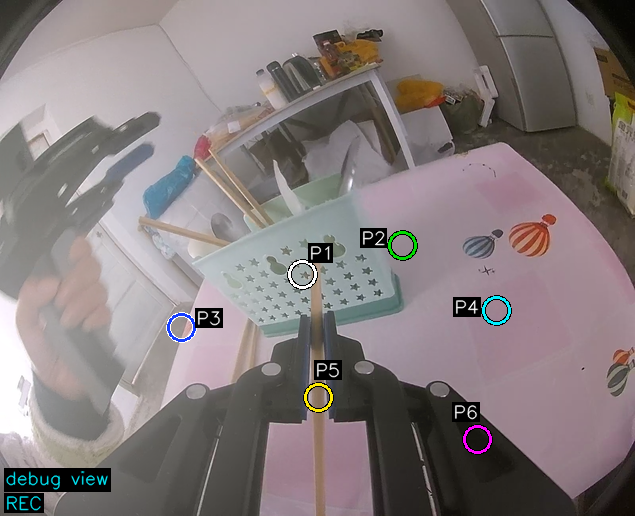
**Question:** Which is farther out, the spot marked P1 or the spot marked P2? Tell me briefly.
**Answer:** The spot marked P2 lies farther out.

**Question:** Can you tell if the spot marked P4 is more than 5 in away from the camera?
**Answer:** yes

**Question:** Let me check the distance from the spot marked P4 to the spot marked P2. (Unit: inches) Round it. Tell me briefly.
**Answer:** roughly 6 in

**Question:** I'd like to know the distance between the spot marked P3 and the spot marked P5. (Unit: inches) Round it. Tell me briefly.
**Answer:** About 66 in.

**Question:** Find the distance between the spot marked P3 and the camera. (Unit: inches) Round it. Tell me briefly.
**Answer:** Roughly 57 in.

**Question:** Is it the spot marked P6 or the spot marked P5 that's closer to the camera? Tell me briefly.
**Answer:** The nearer one is the spot marked P6.

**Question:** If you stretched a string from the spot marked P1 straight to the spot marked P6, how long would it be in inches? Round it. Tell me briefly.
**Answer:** Best guess: 8 in.

